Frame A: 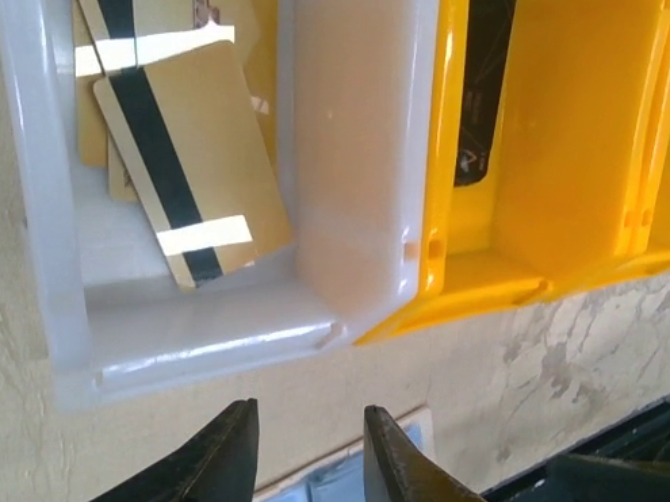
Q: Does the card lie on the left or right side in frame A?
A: Left
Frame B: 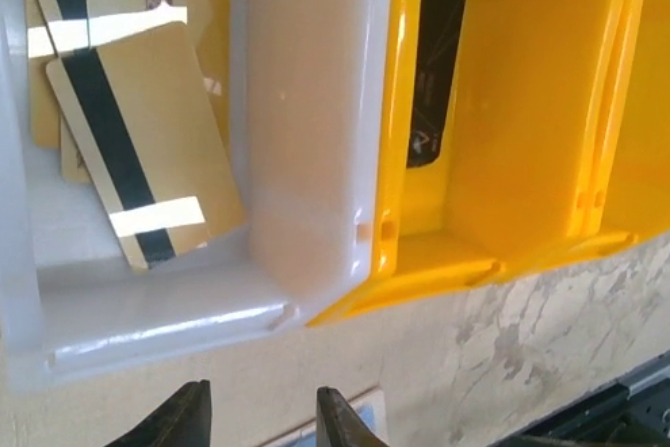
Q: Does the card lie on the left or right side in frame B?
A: Left
